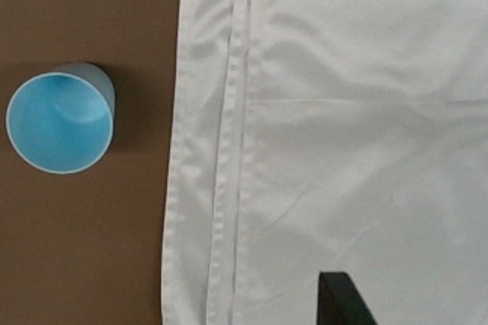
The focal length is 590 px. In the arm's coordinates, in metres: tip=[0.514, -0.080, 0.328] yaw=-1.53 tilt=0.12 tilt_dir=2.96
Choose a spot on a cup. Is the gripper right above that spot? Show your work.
Cup: at (61, 119)
Spot straight below the gripper: (182, 69)
Offset right in the image ≈ -0.104 m
Offset up in the image ≈ -0.042 m
Image right, in the arm's axes = (cos(yaw), sin(yaw)) = (cos(-1.53), sin(-1.53)) = (0.041, -0.999)
Image up, in the arm's axes = (-sin(yaw), cos(yaw)) = (0.999, 0.041)
Move = offset right × image right + offset up × image up = -0.104 × (0.041, -0.999) + (-0.042) × (0.999, 0.041) = (-0.046, 0.102) m
Target = tip + move = (0.514, -0.080) + (-0.046, 0.102) = (0.468, 0.022) m
Distance to move = √((-0.046)² + 0.102²) = 0.112 m
Lined up (within 0.02 m)? 0.112 ≥ 0.02, so no
